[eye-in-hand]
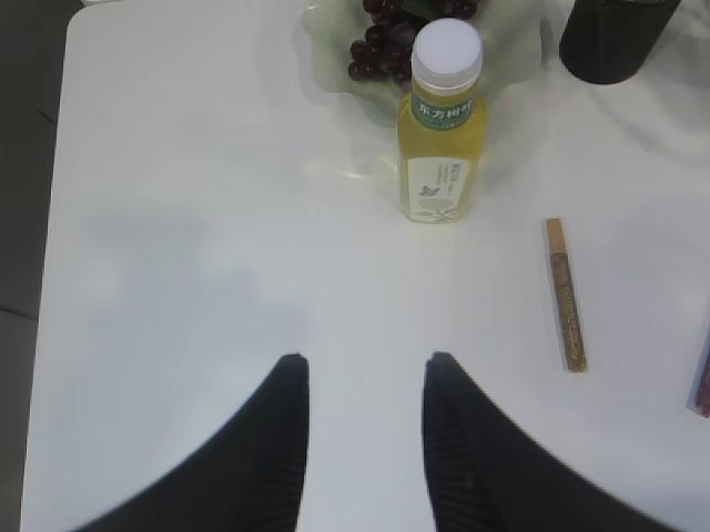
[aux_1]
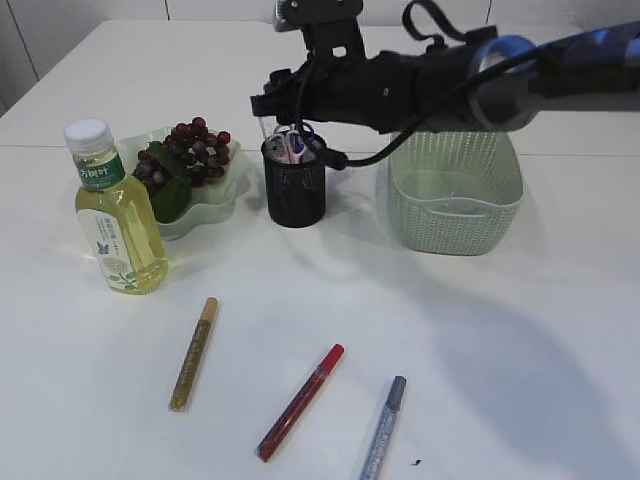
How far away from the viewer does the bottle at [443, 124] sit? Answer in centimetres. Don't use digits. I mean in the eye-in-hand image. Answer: Thirty-five centimetres.
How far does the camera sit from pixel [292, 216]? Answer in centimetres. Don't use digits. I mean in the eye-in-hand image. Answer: Fifty-one centimetres.
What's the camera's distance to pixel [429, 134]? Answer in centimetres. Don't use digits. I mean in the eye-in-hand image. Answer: Thirty-six centimetres.
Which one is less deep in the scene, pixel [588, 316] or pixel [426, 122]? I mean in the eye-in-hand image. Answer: Pixel [426, 122].
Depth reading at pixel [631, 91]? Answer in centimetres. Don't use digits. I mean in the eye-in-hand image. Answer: Fifty-two centimetres.
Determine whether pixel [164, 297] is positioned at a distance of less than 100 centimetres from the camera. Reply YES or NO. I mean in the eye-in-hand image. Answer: YES.
